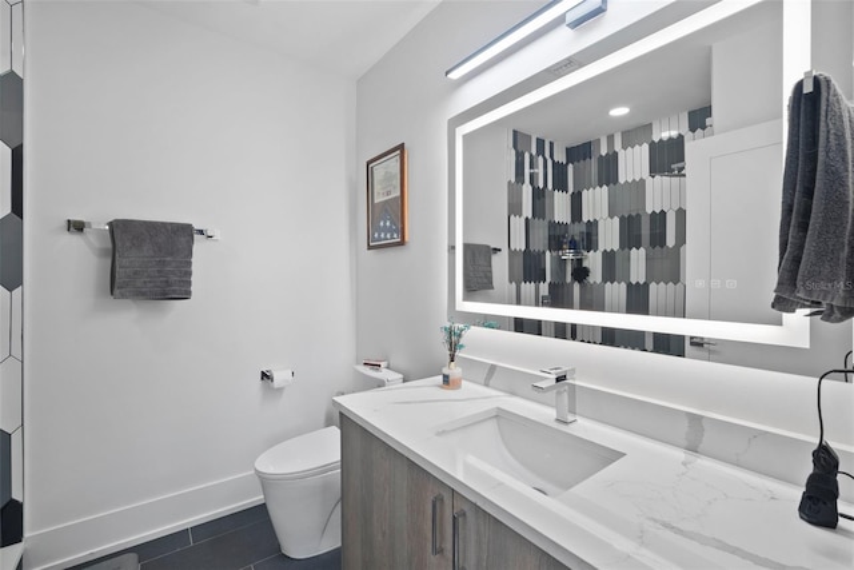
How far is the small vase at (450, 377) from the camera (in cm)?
149.8
